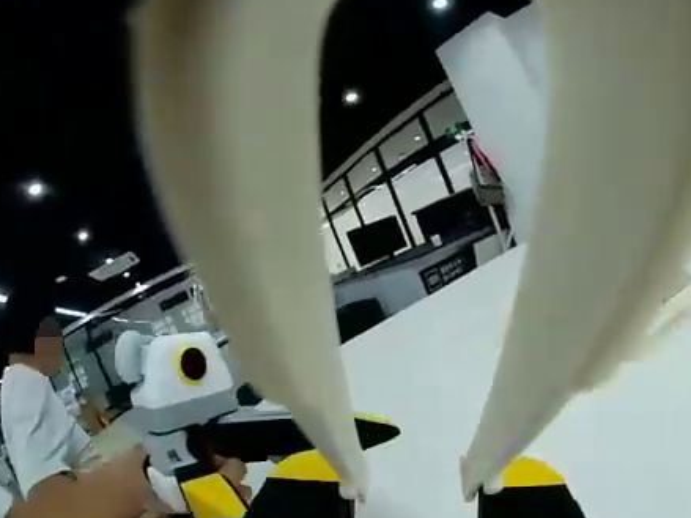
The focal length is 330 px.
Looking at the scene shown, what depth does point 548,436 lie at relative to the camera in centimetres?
17.8

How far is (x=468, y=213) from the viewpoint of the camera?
283.8 cm

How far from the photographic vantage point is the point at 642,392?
0.156 metres

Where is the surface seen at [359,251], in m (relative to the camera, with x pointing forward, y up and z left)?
(2.988, 0.070, -0.126)

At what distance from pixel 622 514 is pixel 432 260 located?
2308mm

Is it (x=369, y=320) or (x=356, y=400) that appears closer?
(x=356, y=400)

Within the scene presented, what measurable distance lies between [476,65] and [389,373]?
112.22 inches

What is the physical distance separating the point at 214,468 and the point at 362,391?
26.8 cm

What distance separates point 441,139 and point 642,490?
3.983 m

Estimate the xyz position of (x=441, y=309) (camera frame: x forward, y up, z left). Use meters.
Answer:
(0.666, -0.104, -0.199)

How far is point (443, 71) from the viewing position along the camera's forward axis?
324.4 centimetres

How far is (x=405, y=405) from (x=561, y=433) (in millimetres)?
185

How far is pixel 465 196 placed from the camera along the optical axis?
2928 mm

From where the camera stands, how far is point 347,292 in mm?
3037

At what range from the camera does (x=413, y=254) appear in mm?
2570

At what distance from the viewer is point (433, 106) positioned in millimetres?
3550

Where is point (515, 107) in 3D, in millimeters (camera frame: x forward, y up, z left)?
(2215, 1265, -1276)

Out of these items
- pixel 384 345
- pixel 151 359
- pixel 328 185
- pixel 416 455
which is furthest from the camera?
pixel 328 185

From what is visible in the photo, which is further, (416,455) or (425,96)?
(425,96)

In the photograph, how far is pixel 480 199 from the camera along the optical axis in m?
2.602

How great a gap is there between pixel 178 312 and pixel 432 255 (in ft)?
13.799

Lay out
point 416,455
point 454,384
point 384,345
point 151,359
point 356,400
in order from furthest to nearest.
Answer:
point 384,345 → point 356,400 → point 454,384 → point 416,455 → point 151,359

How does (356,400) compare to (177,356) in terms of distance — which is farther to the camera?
(356,400)
